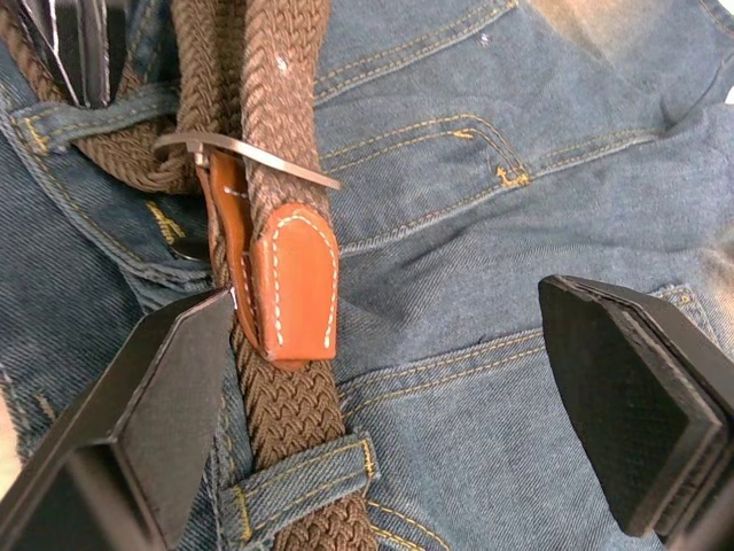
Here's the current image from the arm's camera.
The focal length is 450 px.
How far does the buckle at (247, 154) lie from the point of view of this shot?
11.2 cm
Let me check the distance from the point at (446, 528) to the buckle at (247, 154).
14.0 cm
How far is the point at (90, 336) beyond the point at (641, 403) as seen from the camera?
5.7 cm
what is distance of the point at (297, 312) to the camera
11.7 cm
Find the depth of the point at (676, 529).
6.4 cm
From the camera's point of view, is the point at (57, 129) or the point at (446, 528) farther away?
The point at (446, 528)
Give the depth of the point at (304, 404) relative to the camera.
12.4 cm
